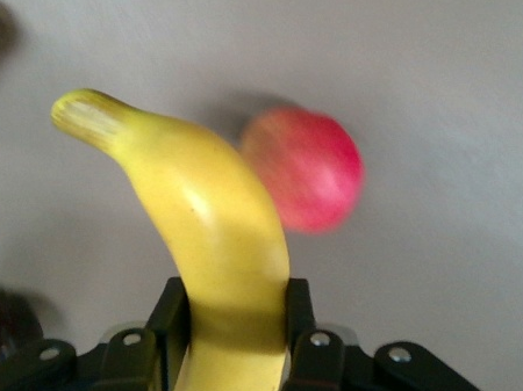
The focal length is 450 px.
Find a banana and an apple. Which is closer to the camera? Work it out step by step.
Banana: at (210, 210), depth ≈ 14.0 cm
Apple: at (306, 160), depth ≈ 24.6 cm
Comparison: 14.0 < 24.6
Answer: banana
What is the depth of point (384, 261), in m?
0.34
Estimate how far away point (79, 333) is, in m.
0.33
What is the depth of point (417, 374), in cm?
10.1
